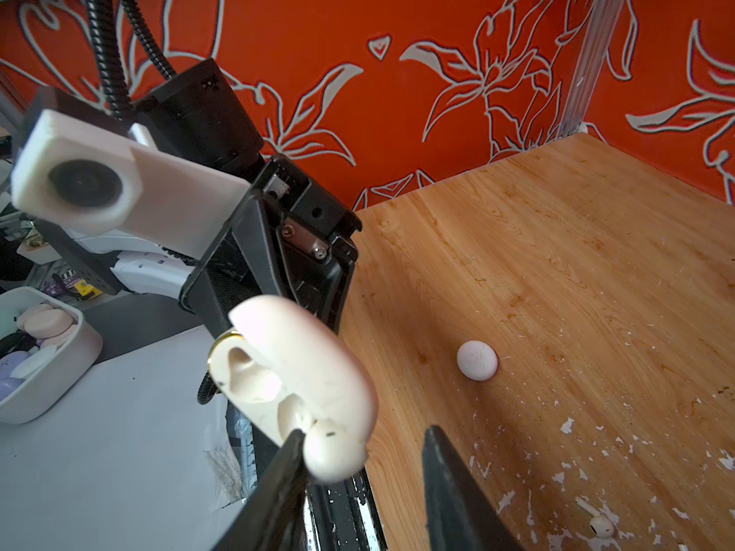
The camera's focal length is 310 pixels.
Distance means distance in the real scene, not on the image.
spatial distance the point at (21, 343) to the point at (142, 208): 58 centimetres.
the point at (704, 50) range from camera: 52 centimetres.
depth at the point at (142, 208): 14 centimetres.
